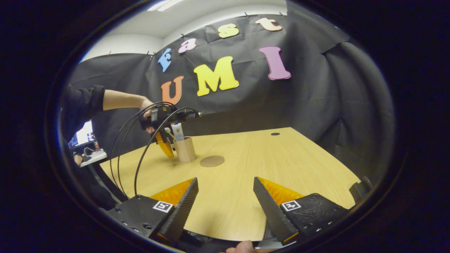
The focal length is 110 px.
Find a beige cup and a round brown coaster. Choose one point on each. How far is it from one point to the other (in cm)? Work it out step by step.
Beige cup: at (183, 146), depth ≈ 39.4 cm
Round brown coaster: at (211, 161), depth ≈ 37.4 cm
Gap in the image plane ≈ 12.0 cm
Depth gap = 39.4 - 37.4 = 2.0 cm
Distance = sqrt(gap in the image plane^2 + depth gap^2) = sqrt(12.0^2 + 2.0^2) = 12.2 cm
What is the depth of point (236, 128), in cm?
77.7
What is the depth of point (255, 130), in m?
0.742
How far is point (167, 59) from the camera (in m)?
0.950
